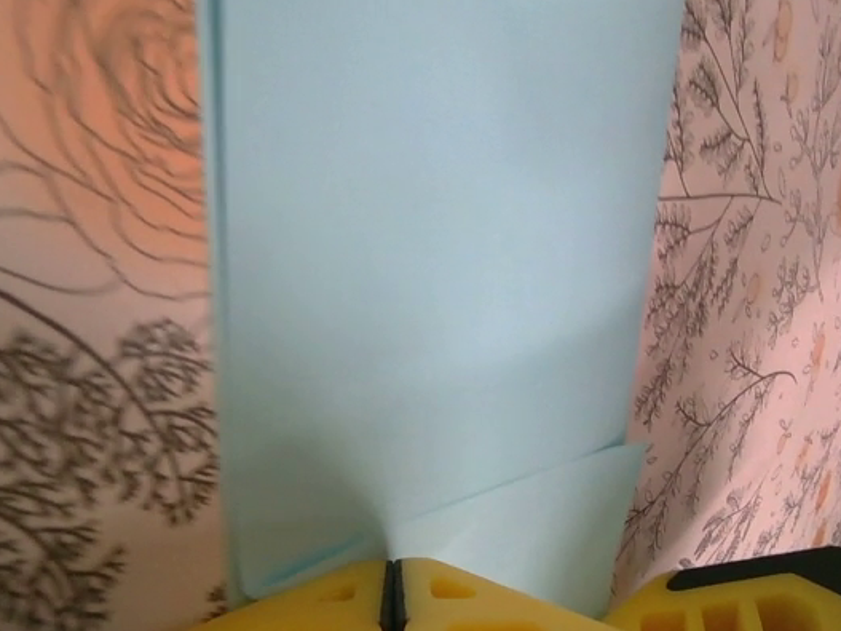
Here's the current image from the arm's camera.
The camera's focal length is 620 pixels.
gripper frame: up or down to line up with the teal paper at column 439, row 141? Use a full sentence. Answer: To aim directly at the teal paper at column 439, row 141, the end effector must shift, in its own frame, up.
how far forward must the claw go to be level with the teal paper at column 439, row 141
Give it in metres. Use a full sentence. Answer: The fingertips would draw even with the teal paper at column 439, row 141 after a forward move of 0.019 metres.
